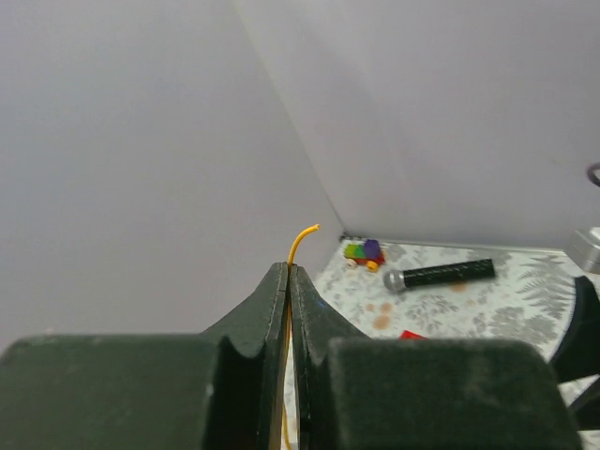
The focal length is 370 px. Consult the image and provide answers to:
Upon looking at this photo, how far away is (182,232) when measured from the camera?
0.728 meters

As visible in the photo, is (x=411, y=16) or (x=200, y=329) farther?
(x=200, y=329)

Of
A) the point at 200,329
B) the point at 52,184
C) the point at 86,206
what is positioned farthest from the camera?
the point at 200,329

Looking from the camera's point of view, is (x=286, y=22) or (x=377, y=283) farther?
(x=377, y=283)

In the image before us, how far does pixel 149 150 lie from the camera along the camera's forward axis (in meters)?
0.674

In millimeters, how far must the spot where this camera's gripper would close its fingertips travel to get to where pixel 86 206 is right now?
566

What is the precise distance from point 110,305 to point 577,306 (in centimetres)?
65.7

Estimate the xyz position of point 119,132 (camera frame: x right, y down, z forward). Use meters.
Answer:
(-0.300, -0.166, 0.633)

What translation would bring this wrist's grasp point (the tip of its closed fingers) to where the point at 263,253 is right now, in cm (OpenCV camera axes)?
(-6.8, 4.3, 73.9)

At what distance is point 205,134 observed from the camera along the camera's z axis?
759mm

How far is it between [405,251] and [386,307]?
0.576 ft

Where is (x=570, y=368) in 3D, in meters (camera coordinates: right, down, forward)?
(0.284, 0.144, 0.372)

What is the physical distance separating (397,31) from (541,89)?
0.261m

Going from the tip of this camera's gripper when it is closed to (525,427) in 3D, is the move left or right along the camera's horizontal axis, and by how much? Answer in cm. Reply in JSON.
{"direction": "right", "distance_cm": 2.0}

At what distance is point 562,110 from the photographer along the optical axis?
1.979 ft

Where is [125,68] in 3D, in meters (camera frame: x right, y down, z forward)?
(-0.292, -0.278, 0.634)

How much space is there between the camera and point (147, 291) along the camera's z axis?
680 millimetres

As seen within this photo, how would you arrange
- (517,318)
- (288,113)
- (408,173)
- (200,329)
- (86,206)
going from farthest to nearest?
1. (288,113)
2. (408,173)
3. (200,329)
4. (517,318)
5. (86,206)

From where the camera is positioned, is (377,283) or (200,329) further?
(377,283)

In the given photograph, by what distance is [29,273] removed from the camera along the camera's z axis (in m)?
0.546

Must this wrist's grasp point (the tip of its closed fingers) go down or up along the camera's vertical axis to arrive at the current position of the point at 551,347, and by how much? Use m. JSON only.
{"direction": "down", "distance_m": 0.180}

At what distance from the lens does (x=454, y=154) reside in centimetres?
76.0

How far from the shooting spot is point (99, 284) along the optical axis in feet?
2.030

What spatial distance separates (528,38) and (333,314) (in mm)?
670

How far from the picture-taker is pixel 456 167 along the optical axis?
0.779 metres

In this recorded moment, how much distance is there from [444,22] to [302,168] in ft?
1.545

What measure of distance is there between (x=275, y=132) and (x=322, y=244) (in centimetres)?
34.0
